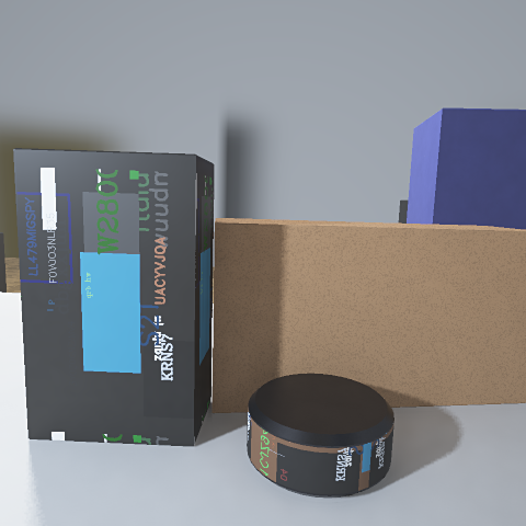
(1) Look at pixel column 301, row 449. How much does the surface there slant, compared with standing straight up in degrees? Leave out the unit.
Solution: 1
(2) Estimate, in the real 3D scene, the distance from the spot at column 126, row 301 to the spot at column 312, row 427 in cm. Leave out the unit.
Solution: 12.6
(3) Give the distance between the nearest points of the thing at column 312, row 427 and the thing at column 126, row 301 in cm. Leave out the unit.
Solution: 3.3
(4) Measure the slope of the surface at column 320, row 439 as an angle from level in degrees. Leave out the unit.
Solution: 45
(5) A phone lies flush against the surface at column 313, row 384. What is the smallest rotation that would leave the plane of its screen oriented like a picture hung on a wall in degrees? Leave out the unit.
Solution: 90
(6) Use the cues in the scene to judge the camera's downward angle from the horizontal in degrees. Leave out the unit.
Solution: 8
